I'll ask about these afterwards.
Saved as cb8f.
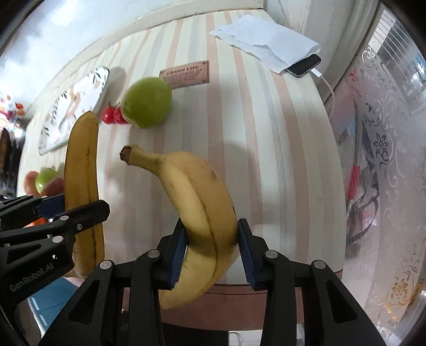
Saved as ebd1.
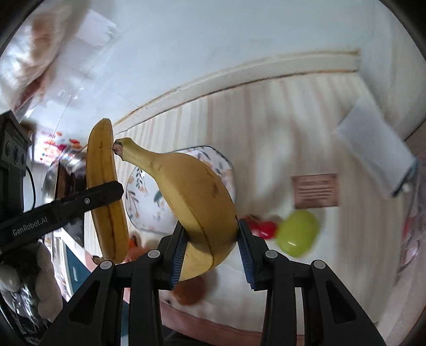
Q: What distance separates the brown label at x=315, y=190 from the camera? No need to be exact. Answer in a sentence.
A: The brown label at x=315, y=190 sits 22 centimeters from the camera.
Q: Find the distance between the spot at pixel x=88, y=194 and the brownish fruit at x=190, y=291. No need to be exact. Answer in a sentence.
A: The direct distance between the spot at pixel x=88, y=194 and the brownish fruit at x=190, y=291 works out to 23 centimeters.
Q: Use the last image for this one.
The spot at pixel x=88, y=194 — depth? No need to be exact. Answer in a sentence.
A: In camera coordinates, the spot at pixel x=88, y=194 has a depth of 11 centimeters.
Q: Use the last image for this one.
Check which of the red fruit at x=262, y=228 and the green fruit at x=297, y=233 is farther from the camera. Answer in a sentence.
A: Measured from the camera, the farther of the red fruit at x=262, y=228 and the green fruit at x=297, y=233 is the red fruit.
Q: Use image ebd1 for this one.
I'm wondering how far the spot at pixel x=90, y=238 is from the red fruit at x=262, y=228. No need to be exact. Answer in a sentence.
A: The real-world distance between the red fruit at x=262, y=228 and the spot at pixel x=90, y=238 is approximately 72 centimeters.
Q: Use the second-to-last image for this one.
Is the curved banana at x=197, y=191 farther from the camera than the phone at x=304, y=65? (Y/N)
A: N
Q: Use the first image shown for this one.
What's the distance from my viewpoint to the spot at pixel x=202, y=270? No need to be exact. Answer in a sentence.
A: The distance from the camera to the spot at pixel x=202, y=270 comes out to 10 centimeters.
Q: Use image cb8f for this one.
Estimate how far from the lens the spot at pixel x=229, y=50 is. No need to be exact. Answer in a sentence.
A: The z-distance from the camera to the spot at pixel x=229, y=50 is 19 centimeters.
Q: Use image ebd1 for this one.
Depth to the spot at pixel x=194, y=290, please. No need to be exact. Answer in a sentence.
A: The depth of the spot at pixel x=194, y=290 is 24 centimeters.
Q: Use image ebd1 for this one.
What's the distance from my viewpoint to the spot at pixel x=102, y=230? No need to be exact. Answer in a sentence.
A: The spot at pixel x=102, y=230 sits 13 centimeters from the camera.
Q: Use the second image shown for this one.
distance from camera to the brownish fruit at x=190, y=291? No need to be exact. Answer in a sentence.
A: Seen from the camera, the brownish fruit at x=190, y=291 lies at a depth of 24 centimeters.
